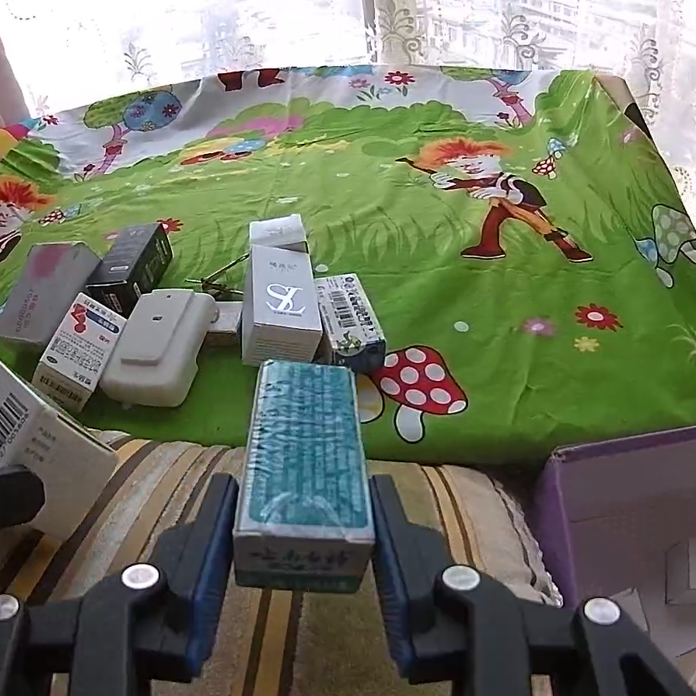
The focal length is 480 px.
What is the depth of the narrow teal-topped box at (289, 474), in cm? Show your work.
Actual size ≈ 3.0 cm
Opposite edges: (243, 471), (368, 481)
Apparent size = √((368 - 243)² + (481 - 471)²) = 125 px
Distance from the camera = focal length × actual size / apparent size = 480 × 3.0 / 125 = 11.5 cm
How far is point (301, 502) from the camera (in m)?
0.103
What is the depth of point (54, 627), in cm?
6.6
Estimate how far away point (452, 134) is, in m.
0.542
